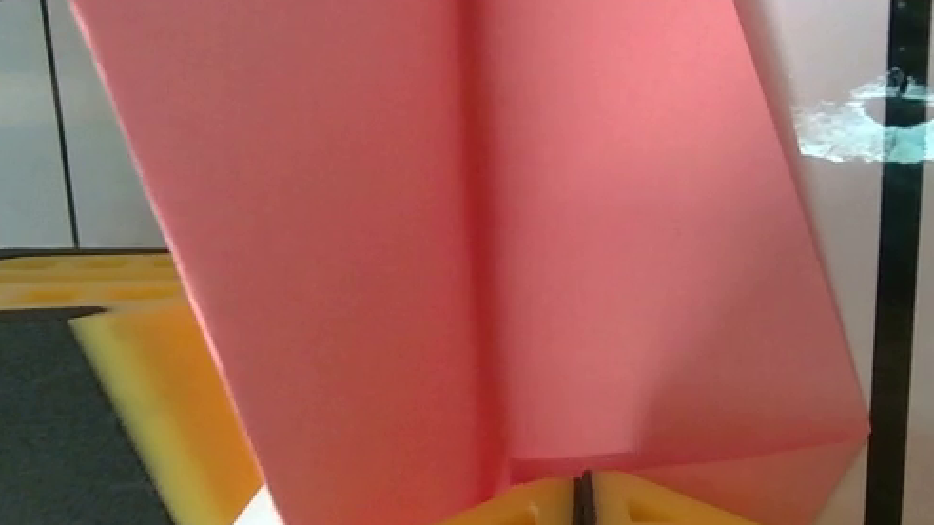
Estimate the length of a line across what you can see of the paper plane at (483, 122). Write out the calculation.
Physical size ≈ 6.7 cm
Edge pixels: (162, 229), (744, 36)
Size in pixels = √((744 - 162)² + (229 - 36)²) = 613 px
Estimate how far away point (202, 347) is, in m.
0.100
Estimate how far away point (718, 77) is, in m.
0.086
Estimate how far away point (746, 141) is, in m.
0.085
